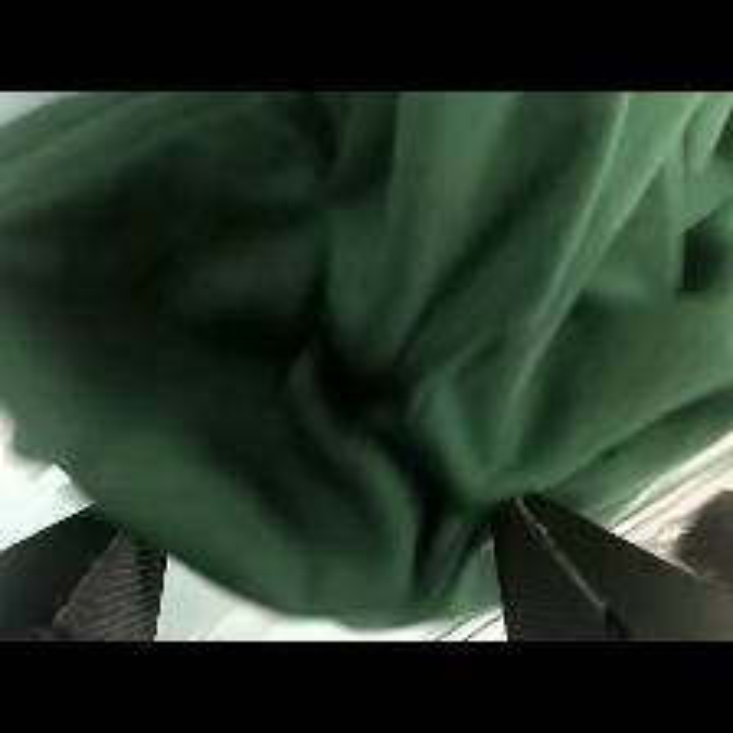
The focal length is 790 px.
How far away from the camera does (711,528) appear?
1.694 ft

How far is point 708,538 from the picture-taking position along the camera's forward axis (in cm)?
51.4

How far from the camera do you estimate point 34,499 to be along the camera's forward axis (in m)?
0.183

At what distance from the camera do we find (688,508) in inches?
20.64

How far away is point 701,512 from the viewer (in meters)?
0.529

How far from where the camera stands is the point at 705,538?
0.516 metres

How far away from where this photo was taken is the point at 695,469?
0.533 m

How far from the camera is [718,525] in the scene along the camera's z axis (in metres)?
0.514
